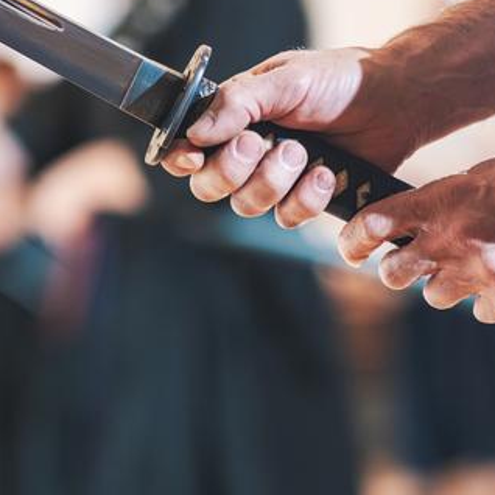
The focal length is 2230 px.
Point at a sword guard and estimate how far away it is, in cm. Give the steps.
Location: (179, 106)
Opposite edges: (151, 165), (209, 47)
Size in pixels = sqrt((209 - 151)^2 + (165 - 47)^2) = 131 px
Real size ≈ 7.3 cm
Distance from the camera = focal length * real size / size in pixels = 2230 * 7.3 / 131 = 124.3 cm
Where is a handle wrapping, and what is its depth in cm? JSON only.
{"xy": [385, 184], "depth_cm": 131.8}
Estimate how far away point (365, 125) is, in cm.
134.7
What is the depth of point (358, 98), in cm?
133.2
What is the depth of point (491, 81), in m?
1.391
